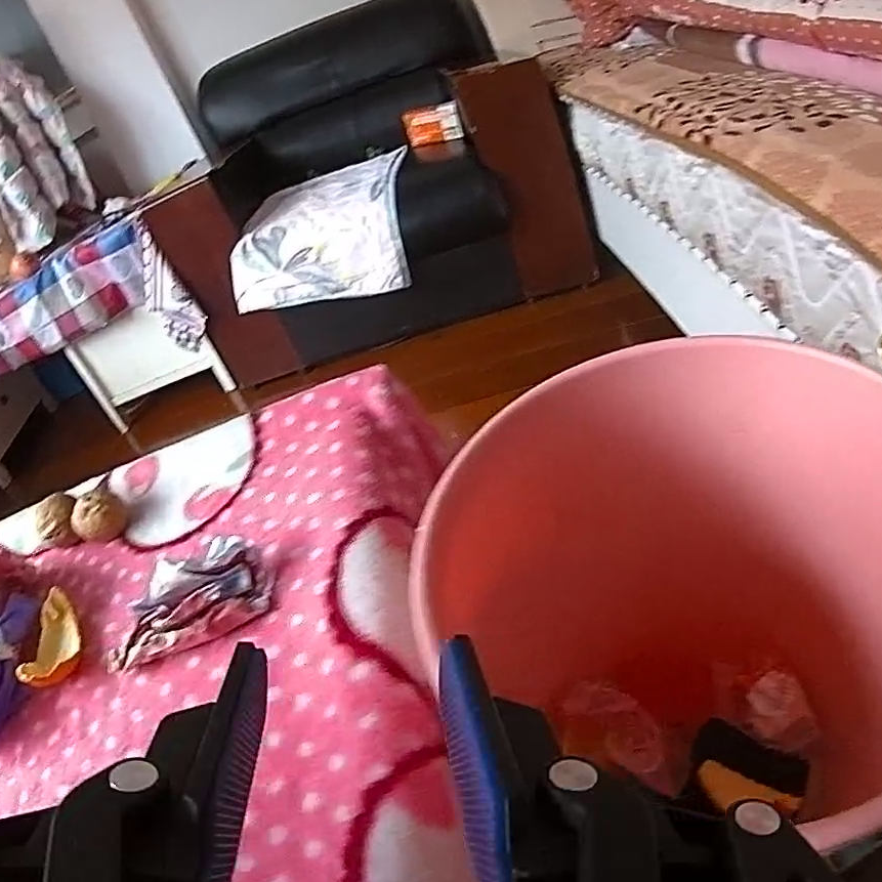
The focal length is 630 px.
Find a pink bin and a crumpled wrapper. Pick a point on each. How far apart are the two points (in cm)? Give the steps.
Pink bin: at (706, 537), depth ≈ 29.1 cm
Crumpled wrapper: at (201, 597), depth ≈ 27.6 cm
Offset across the image ≈ 25.2 cm
Depth offset = 29.1 - 27.6 = 1.5 cm
Total distance = √(offset across the image² + depth offset²) = √(25.2² + 1.5²) = 25.2 cm
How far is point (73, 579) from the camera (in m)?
0.364
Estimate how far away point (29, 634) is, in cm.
32.3
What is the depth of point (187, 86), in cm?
162.4
